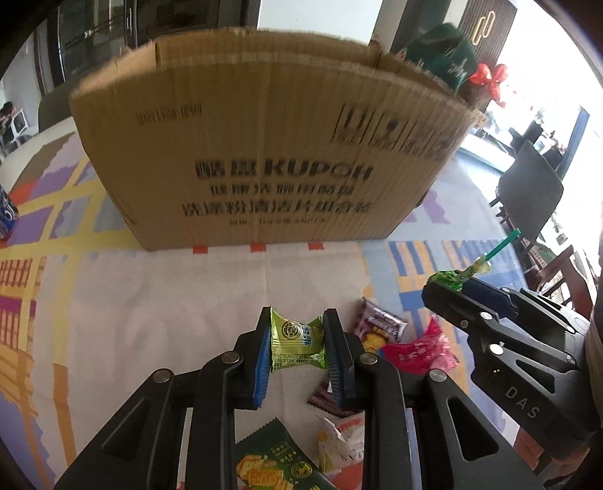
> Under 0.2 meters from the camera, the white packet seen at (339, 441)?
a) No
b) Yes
b) Yes
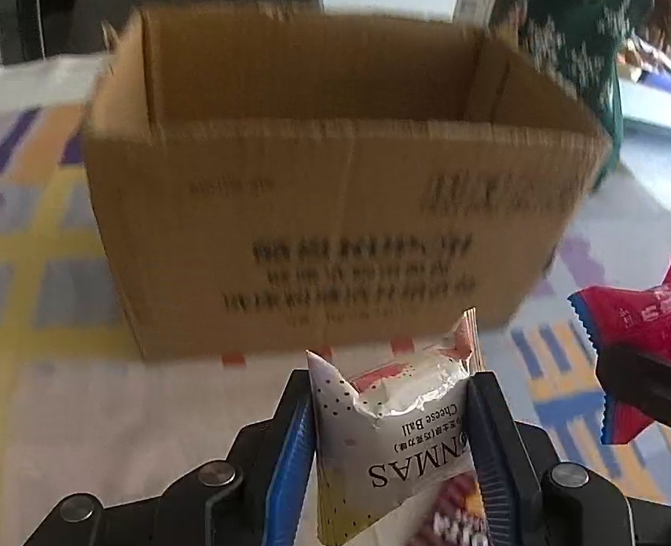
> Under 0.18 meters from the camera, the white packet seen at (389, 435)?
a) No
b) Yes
b) Yes
